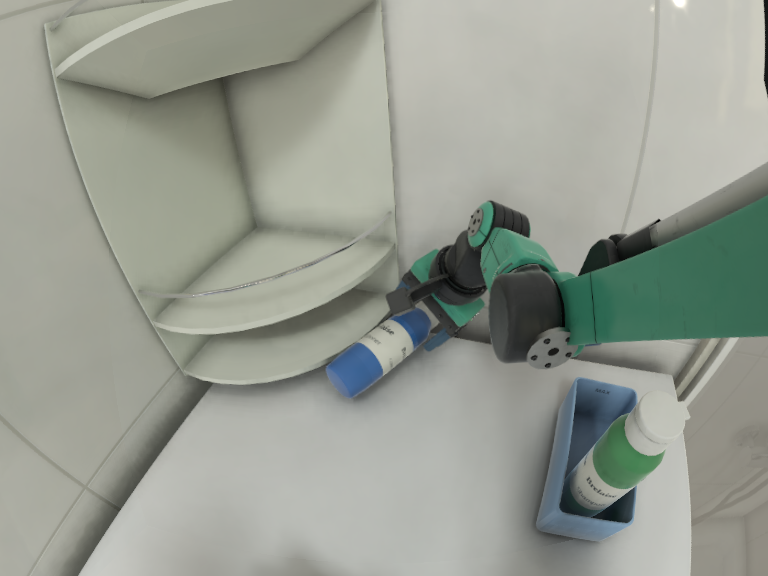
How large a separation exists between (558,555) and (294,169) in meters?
0.506

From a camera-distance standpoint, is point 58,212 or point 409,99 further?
point 409,99

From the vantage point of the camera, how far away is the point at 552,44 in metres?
0.232

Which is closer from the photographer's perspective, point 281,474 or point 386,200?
point 281,474

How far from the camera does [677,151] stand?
0.236 metres

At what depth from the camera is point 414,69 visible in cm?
29.3

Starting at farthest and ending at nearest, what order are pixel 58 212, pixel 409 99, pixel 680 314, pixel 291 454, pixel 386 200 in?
pixel 386 200
pixel 291 454
pixel 409 99
pixel 58 212
pixel 680 314

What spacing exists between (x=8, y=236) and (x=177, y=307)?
0.210m

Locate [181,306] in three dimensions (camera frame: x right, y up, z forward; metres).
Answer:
(-0.230, -0.021, 0.353)

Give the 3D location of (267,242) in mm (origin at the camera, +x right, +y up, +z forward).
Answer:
(-156, 61, 449)

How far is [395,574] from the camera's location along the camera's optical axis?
233 mm

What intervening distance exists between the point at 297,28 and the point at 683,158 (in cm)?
38.0

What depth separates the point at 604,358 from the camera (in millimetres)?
414

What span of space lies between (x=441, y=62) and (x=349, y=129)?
0.403 ft

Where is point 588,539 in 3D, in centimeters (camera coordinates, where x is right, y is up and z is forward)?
(18.8, -23.1, 22.5)

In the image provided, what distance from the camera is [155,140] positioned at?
0.293m

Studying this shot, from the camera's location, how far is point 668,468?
26.0 centimetres

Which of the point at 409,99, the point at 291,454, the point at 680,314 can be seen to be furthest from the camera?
the point at 291,454

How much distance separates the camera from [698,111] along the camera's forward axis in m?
0.203

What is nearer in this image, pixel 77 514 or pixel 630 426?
pixel 630 426

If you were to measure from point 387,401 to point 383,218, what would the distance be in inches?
8.12

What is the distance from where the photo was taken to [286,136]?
38.1cm

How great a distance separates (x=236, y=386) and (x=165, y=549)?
226 millimetres
